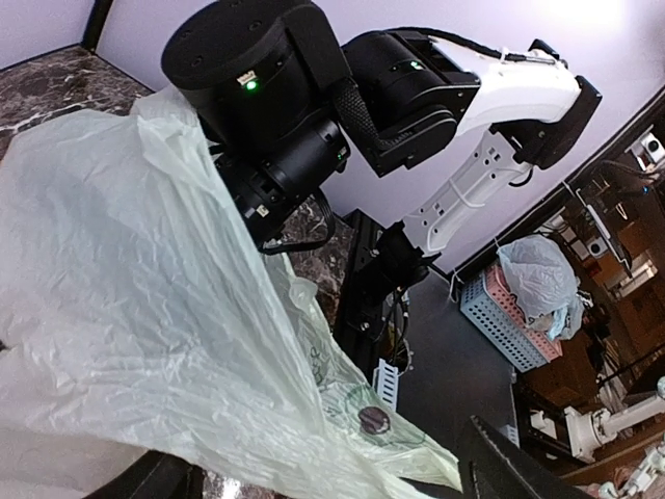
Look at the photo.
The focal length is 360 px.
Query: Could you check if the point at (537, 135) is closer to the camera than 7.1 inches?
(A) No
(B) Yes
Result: (A) No
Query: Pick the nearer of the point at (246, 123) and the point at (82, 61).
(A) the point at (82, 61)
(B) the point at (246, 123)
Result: (B) the point at (246, 123)
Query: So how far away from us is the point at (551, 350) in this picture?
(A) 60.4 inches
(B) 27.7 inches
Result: (B) 27.7 inches
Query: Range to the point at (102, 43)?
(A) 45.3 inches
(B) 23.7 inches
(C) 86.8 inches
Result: (B) 23.7 inches
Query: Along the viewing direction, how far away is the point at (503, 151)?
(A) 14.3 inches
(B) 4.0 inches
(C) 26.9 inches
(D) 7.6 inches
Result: (A) 14.3 inches
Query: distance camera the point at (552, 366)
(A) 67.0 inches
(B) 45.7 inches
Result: (A) 67.0 inches
